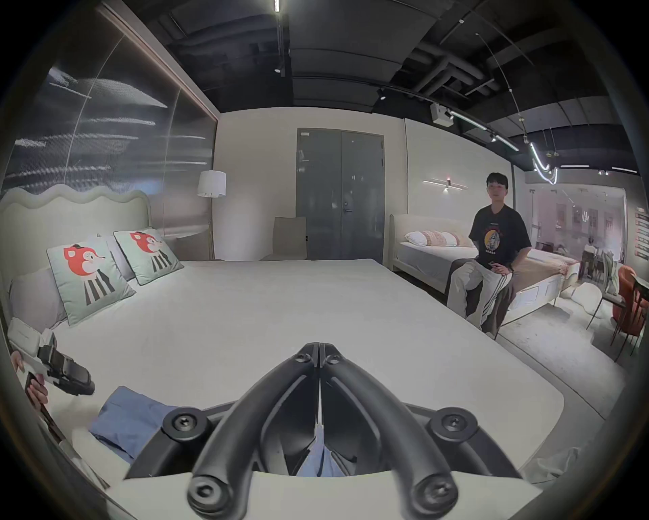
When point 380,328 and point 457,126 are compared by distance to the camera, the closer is point 380,328.
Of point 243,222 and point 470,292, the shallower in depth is point 470,292.
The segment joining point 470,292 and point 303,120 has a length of 3.2 m.
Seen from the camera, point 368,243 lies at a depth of 3.1 m.
